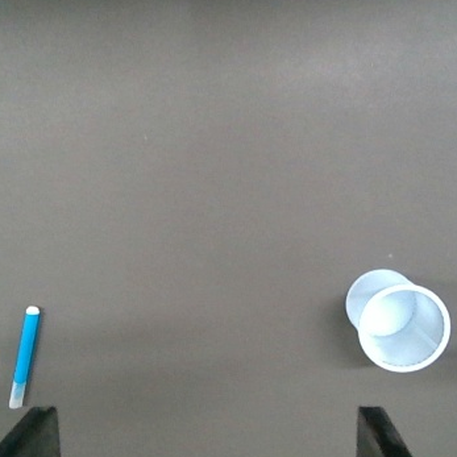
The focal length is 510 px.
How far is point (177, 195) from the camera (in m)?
0.585
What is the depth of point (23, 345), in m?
0.615
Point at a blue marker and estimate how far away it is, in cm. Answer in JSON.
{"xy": [33, 315], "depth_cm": 61.0}
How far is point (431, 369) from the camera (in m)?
0.608
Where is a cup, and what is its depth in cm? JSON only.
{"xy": [402, 322], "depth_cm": 59.0}
